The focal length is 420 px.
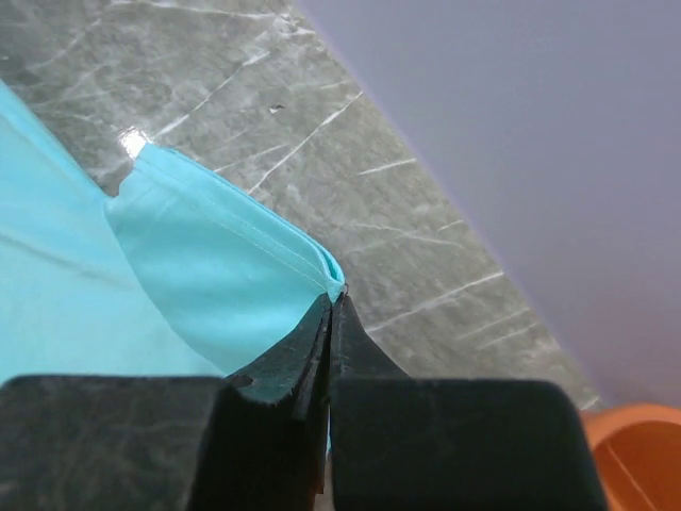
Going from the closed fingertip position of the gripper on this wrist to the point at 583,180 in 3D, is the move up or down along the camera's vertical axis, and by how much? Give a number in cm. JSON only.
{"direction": "up", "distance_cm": 7.0}

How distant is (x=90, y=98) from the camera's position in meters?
0.393

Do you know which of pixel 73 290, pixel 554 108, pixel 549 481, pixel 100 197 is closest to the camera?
pixel 549 481

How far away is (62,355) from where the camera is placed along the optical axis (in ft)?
1.059

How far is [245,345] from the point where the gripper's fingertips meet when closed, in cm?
18.7

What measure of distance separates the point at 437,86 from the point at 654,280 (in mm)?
227

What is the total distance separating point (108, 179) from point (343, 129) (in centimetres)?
23.0

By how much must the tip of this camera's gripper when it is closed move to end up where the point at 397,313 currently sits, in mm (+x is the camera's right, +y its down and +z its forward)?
(52, 40, 257)

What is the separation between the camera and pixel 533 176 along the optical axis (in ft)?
1.093

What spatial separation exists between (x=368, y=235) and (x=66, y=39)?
0.349 metres

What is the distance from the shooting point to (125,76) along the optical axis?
0.403 metres

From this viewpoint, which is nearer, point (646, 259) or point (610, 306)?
point (646, 259)

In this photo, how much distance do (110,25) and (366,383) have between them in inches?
19.89

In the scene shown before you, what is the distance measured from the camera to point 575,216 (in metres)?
0.324

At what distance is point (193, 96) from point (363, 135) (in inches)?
6.86

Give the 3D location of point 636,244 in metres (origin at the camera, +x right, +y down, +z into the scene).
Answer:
(0.204, -0.006, 0.293)

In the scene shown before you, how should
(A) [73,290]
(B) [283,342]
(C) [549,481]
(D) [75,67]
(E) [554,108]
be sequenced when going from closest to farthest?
1. (C) [549,481]
2. (B) [283,342]
3. (E) [554,108]
4. (A) [73,290]
5. (D) [75,67]

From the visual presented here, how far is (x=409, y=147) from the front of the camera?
0.443m

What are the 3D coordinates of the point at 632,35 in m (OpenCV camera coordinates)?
(0.149, -0.114, 0.217)

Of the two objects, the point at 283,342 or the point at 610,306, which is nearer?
the point at 283,342

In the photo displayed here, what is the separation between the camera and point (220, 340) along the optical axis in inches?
12.60

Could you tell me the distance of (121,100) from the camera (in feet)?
1.307

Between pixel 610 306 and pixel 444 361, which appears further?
pixel 444 361

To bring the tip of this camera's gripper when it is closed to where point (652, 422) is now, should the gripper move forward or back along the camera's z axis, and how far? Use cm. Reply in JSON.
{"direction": "forward", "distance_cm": 10.1}

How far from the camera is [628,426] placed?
246 mm

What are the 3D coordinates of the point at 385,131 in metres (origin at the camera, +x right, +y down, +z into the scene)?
(0.039, -0.129, 0.442)

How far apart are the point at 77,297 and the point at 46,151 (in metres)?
0.139
